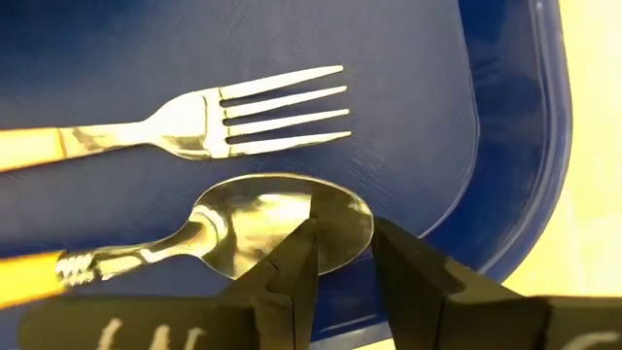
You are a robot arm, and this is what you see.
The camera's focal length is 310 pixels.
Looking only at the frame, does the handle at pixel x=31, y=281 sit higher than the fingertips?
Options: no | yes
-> no
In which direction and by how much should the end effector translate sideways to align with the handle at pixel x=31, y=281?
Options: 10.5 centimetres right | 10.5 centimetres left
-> 10.5 centimetres left
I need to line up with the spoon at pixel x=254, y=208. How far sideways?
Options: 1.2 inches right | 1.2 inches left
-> 1.2 inches left
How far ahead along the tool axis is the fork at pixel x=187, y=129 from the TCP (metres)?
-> 0.011 metres
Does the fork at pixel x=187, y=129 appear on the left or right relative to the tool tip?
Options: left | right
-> left
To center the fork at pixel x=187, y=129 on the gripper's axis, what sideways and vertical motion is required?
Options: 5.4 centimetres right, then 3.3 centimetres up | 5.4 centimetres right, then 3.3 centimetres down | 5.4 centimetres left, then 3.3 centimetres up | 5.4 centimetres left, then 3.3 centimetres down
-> 5.4 centimetres left, then 3.3 centimetres up
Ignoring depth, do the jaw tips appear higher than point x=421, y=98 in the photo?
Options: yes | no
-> no
